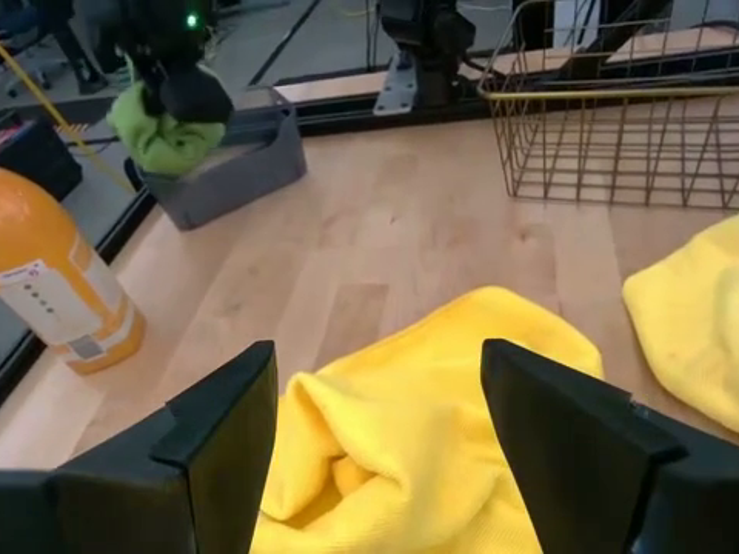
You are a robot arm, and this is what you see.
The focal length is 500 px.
Range to the spot at pixel <411, 237>? Use a full sentence.

Looking through the camera, the spot at pixel <411, 237> is about 50.3 centimeters away.

What's the depth of the spot at pixel <356, 487> in this frame? Use a full sentence.

From the lens, the spot at pixel <356, 487> is about 29.1 centimeters away.

How far away from the viewer does the spot at pixel <262, 316> sit? Use a full sentence.

The spot at pixel <262, 316> has a depth from the camera of 46.5 centimeters.

What's the camera's distance to the spot at pixel <168, 119>? Use a full sentence.

The range from the camera to the spot at pixel <168, 119> is 49.6 centimeters.

Is the spot at pixel <690, 220> nearer the camera than the spot at pixel <203, 268>, or is it the reverse? Use a full sentence.

Comparing the spot at pixel <690, 220> and the spot at pixel <203, 268>, the smaller distance from the camera belongs to the spot at pixel <690, 220>.

Find the distance between the spot at pixel <93, 180> and the camera. Use a full sentence.

The z-distance from the camera to the spot at pixel <93, 180> is 274.6 centimeters.

